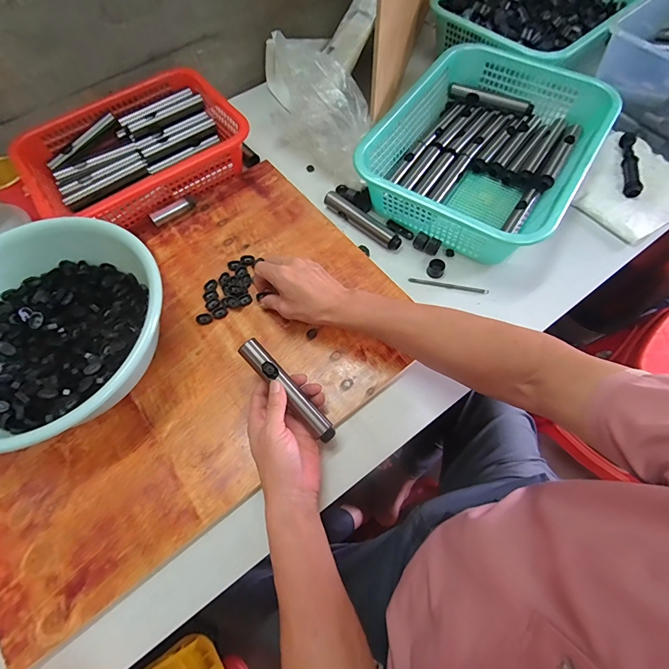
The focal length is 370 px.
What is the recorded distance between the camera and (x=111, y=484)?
0.44 m

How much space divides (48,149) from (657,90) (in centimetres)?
106.4

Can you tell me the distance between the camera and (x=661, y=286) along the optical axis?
1.05 metres

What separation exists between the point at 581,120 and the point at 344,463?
69.0 centimetres

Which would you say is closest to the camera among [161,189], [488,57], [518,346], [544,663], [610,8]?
[544,663]

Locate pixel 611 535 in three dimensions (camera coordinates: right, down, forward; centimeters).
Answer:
(19.0, 13.8, 25.2)

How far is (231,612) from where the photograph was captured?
3.167ft

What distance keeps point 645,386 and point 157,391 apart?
0.52 metres

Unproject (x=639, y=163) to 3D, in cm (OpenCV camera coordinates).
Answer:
(52.6, -29.4, 63.2)

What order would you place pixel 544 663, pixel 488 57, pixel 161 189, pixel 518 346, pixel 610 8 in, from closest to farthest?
1. pixel 544 663
2. pixel 518 346
3. pixel 161 189
4. pixel 488 57
5. pixel 610 8

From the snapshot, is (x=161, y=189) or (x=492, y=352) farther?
(x=161, y=189)

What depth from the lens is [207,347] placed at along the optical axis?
1.685ft

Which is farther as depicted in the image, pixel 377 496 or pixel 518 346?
pixel 377 496

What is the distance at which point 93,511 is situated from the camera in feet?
1.40

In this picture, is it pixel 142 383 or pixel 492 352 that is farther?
pixel 142 383

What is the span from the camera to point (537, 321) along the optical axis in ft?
1.74

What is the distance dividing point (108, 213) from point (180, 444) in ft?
1.20

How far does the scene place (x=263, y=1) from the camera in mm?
677

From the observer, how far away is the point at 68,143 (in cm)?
63.7

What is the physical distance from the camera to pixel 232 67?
728 millimetres

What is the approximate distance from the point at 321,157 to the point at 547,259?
410 millimetres

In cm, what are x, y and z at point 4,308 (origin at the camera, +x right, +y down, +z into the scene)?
(-44.9, -3.6, 49.9)

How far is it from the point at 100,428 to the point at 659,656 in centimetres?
53.9
